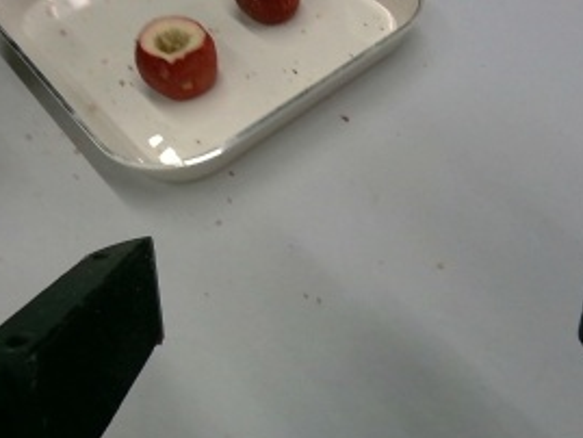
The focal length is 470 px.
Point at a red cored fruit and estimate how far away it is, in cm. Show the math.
Pixel: (176, 44)
Endpoints: (175, 16), (175, 98)
Size in pixels = 98 - 16 = 82 px
Real size ~ 3.2 cm
Distance = focal length * real size / size in pixels = 470 * 3.2 / 82 = 18.3 cm
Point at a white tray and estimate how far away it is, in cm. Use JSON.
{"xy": [70, 11], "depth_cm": 21.5}
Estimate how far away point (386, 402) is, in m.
0.137
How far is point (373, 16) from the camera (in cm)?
21.6
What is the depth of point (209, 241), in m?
0.162
